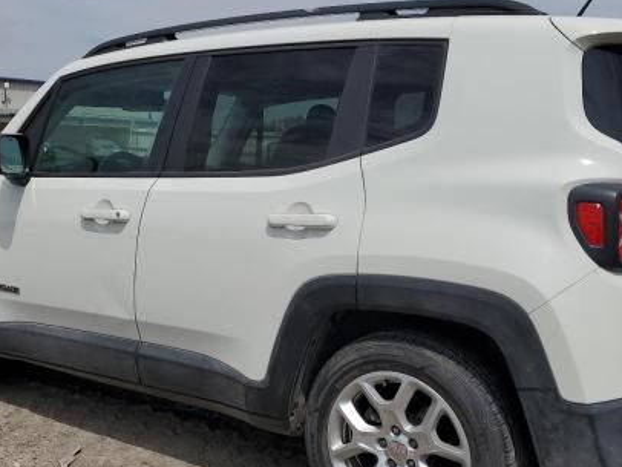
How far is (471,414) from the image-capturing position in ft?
8.52

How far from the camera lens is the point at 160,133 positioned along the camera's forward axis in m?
3.58

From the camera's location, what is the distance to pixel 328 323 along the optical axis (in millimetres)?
2965

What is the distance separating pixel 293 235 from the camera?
3000 mm

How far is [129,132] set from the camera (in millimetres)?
3728

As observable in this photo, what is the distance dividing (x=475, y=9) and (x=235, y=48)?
1.05 m

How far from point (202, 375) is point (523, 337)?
1.38 meters

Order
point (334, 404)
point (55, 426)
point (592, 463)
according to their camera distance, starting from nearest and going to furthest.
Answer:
point (592, 463), point (334, 404), point (55, 426)

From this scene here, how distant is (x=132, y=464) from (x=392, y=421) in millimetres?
1460

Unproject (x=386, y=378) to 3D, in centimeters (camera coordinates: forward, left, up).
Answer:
(279, -27, -51)

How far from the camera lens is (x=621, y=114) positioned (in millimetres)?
2655

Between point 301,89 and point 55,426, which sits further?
point 55,426

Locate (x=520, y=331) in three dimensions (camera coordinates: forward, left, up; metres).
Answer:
(2.50, -0.66, -0.31)

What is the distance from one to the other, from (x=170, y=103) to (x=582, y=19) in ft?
5.78

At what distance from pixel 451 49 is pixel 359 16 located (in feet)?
1.59

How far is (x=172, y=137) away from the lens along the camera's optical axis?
352 cm

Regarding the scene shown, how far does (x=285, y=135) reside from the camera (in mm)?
3175

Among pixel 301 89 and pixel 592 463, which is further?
pixel 301 89

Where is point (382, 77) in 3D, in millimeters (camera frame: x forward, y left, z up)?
(2999, -263, 576)

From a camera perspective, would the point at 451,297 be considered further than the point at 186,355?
No

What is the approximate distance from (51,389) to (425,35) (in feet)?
10.0

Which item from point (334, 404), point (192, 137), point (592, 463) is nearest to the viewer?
point (592, 463)

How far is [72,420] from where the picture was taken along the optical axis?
4181 mm
